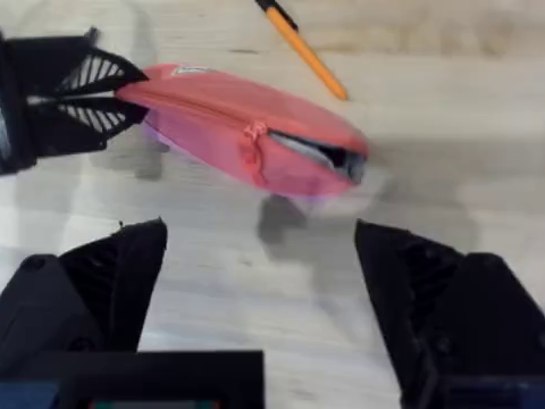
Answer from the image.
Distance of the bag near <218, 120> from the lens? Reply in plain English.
The z-distance from the camera to the bag near <218, 120> is 32.1 centimeters.
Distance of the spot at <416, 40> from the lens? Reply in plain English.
The z-distance from the camera to the spot at <416, 40> is 37.8 centimeters.
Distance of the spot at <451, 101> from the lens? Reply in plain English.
The z-distance from the camera to the spot at <451, 101> is 37.5 centimeters.
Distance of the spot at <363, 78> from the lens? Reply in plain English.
The z-distance from the camera to the spot at <363, 78> is 38.8 centimeters.
